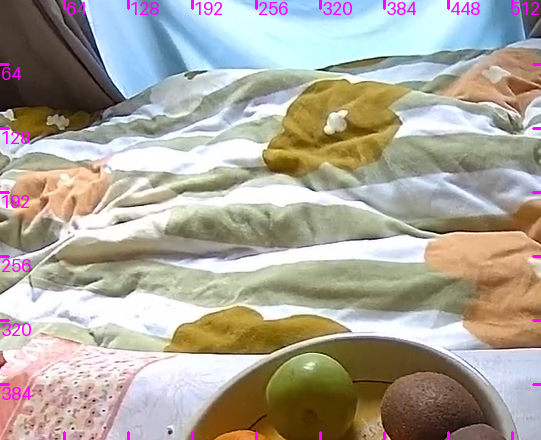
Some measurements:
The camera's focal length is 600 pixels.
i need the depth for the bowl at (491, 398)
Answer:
30.4 cm
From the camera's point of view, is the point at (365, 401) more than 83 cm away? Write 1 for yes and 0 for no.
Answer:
0
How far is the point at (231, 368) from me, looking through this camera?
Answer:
46.1 cm
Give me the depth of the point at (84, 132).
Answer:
148.5 cm
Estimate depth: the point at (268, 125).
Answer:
113.8 cm
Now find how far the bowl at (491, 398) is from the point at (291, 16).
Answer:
139.2 cm
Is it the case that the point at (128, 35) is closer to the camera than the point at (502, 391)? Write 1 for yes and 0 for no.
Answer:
0
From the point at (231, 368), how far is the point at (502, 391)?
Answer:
20.7 cm
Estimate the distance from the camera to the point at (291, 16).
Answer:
154.5 cm
